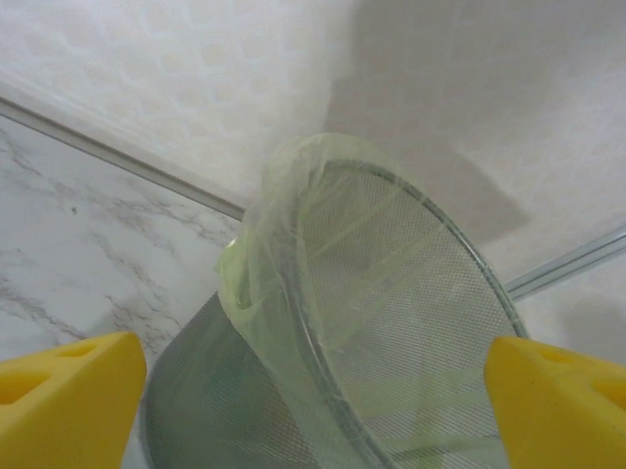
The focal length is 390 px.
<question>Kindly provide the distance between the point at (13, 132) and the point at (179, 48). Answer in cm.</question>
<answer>about 21.7 cm</answer>
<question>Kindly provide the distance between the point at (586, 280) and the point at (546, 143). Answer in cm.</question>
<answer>about 36.6 cm</answer>
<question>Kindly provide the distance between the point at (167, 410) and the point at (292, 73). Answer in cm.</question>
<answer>about 37.6 cm</answer>
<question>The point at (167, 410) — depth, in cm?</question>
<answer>about 32.2 cm</answer>
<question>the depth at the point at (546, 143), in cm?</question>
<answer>about 55.0 cm</answer>
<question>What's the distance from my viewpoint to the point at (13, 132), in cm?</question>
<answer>about 44.2 cm</answer>
